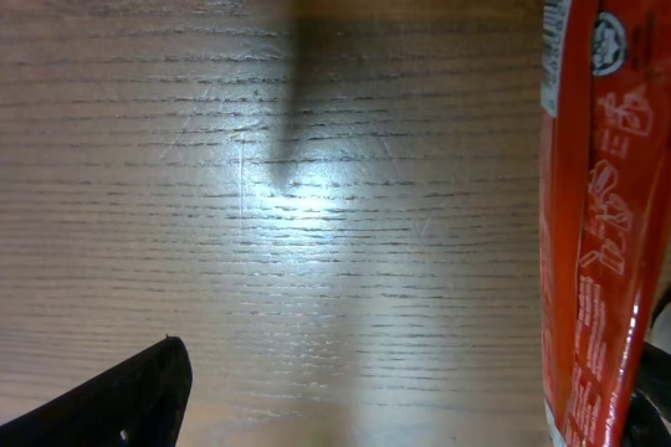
In which direction and by how much should the end effector translate sideways to align with the red packet in inches?
right 1.3
